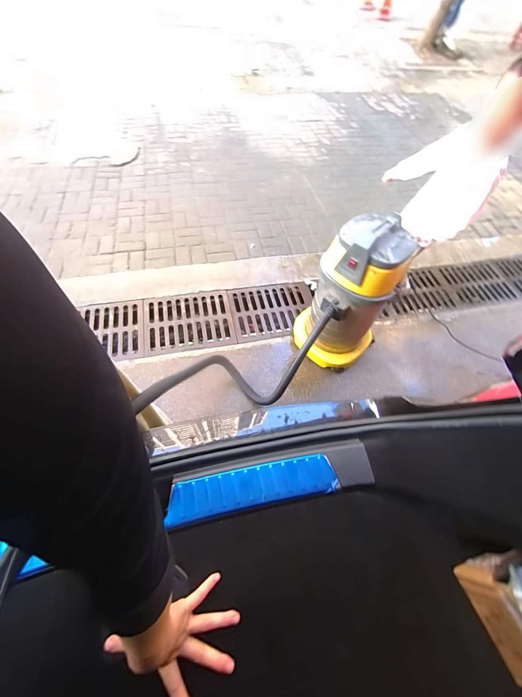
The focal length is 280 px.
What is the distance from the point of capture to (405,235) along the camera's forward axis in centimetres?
99.5

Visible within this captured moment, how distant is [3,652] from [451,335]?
5.960 ft

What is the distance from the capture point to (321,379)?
1442 millimetres

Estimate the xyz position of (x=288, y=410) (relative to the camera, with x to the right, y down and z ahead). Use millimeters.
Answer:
(65, 145, 654)

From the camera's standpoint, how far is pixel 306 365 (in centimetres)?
145.6

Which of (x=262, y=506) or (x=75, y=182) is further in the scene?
(x=75, y=182)

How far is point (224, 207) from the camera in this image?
208.0 centimetres

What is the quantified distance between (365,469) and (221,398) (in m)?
0.89

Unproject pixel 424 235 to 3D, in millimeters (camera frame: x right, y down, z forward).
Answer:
(676, -465, 1157)

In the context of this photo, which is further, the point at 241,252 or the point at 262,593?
the point at 241,252

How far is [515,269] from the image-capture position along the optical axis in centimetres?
174.1

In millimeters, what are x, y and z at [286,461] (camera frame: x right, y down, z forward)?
(52, 226, 560)

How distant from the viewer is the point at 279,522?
0.52 meters

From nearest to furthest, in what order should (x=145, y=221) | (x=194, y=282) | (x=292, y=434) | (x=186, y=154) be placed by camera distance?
(x=292, y=434)
(x=194, y=282)
(x=145, y=221)
(x=186, y=154)

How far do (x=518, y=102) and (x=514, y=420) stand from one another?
1.09 m

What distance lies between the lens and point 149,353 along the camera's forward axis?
57.10 inches

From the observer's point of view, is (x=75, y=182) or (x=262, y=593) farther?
(x=75, y=182)

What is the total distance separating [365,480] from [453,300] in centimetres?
162.1

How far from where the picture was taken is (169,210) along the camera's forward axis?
1979 mm

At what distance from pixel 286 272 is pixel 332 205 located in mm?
885

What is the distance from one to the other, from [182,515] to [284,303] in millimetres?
1355

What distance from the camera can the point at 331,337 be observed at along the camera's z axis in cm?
130.3

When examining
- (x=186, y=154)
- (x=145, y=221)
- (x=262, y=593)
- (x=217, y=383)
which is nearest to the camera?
(x=262, y=593)
